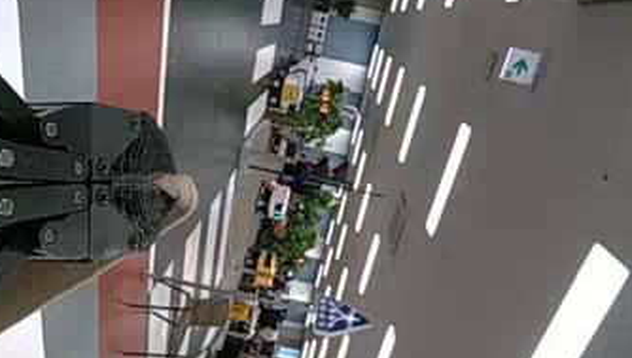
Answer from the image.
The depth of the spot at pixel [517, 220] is 285.8 cm.
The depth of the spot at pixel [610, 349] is 181.4 cm.
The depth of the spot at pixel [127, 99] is 263.9 cm.
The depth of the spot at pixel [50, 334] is 238.6 cm.
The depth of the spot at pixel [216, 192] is 575.7 cm.
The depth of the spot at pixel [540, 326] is 235.1 cm.
